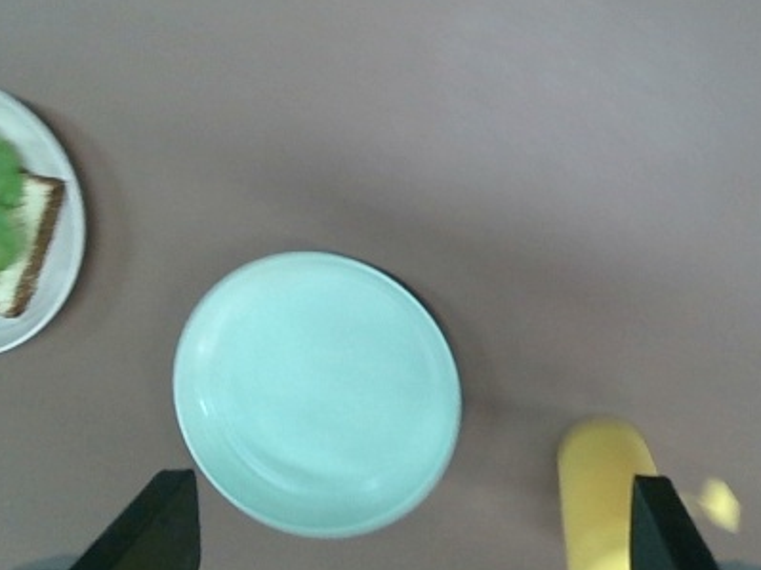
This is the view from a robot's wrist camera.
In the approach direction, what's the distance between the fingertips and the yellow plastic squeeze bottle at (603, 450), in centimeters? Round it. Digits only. 29
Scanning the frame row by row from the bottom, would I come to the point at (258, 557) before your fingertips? yes
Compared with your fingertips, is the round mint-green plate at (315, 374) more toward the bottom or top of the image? top
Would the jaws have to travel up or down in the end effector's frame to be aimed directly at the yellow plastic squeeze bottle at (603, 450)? down
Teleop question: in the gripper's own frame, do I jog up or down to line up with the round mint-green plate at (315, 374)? down
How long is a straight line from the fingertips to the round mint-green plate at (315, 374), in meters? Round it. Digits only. 0.37
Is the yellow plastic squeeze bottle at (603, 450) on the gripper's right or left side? right
